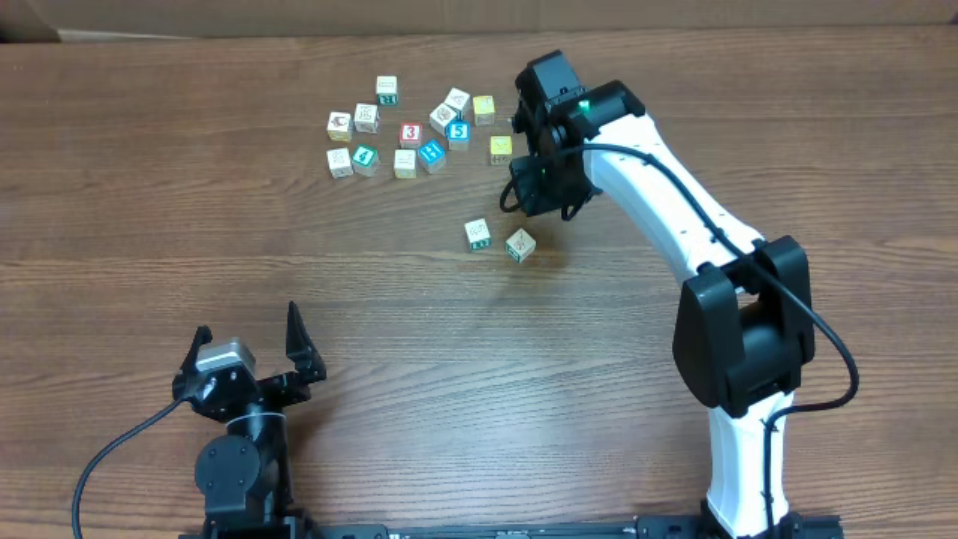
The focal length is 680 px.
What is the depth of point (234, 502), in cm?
57.3
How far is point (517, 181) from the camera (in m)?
0.797
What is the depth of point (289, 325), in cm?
72.2
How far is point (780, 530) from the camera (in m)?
0.669
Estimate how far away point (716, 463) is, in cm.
64.8
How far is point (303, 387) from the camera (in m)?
0.726
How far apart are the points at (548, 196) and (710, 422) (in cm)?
31.3
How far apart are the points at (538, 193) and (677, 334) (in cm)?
29.7
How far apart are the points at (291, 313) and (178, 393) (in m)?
0.136
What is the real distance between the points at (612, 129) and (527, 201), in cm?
20.2
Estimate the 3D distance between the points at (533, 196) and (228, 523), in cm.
46.3
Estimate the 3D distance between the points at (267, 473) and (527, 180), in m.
0.422
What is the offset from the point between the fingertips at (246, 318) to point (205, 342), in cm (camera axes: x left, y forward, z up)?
4.3, -0.3, -2.6
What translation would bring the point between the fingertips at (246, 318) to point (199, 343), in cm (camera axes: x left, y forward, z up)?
4.3, -2.1, -2.6
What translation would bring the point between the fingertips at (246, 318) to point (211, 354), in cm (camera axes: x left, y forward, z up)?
3.9, 0.1, -4.0
